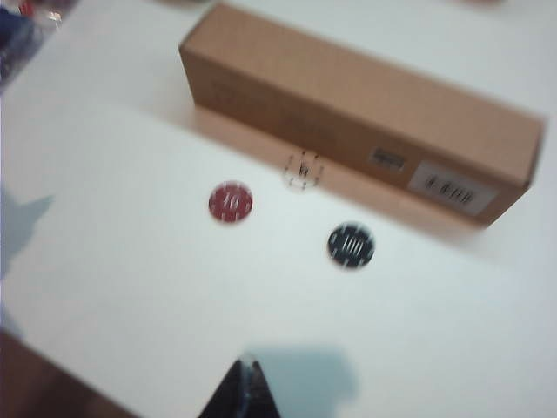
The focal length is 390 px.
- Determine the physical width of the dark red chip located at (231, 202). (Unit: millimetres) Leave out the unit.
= 39
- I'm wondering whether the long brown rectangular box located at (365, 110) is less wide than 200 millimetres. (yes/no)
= Yes
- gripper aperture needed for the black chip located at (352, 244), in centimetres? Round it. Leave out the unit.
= 4
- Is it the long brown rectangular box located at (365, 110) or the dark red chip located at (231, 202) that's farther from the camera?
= dark red chip
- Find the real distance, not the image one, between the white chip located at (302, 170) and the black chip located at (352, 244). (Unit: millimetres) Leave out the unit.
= 81
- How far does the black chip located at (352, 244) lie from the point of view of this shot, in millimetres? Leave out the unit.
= 330
